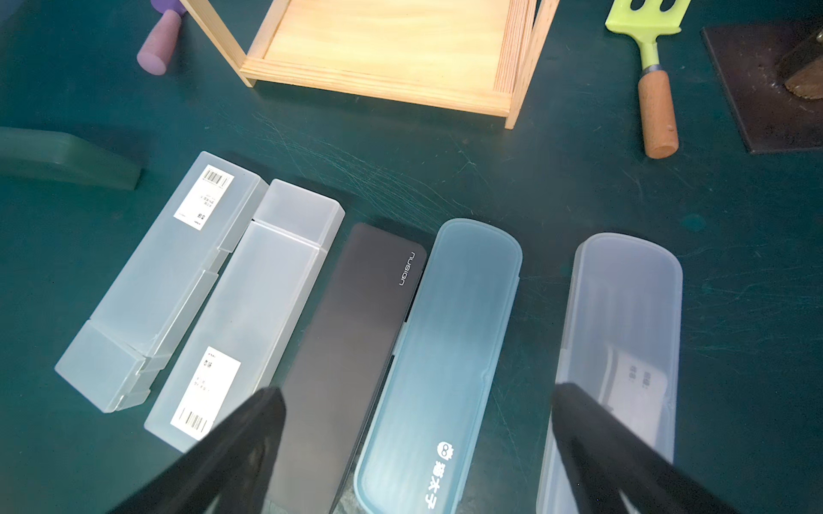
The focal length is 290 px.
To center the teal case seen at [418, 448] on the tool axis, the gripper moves 5 millimetres right and 130 millimetres down.
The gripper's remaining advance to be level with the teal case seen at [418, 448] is 64 millimetres.
